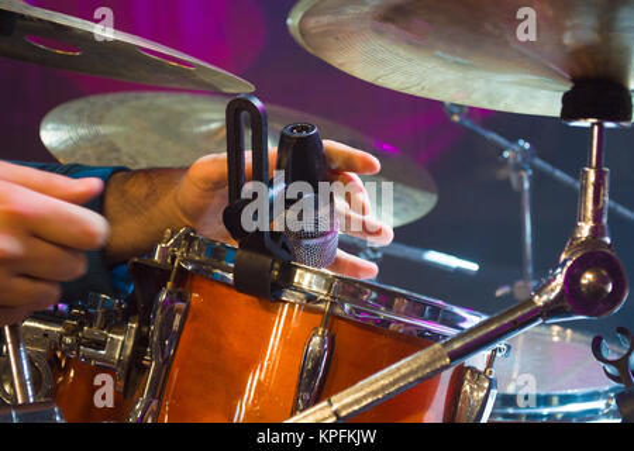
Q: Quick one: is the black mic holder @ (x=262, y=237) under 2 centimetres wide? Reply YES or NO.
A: NO
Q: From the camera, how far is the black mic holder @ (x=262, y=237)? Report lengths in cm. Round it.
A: The black mic holder @ (x=262, y=237) sits about 78 centimetres away.
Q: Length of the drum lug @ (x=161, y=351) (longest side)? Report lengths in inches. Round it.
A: Roughly 5 inches at its longest.
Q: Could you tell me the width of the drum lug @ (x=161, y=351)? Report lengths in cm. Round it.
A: About 2 centimetres.
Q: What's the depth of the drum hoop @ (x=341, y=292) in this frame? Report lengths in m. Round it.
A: I'd say 0.92 metres.
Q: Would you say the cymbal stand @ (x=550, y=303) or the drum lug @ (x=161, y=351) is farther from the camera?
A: The drum lug is deeper.
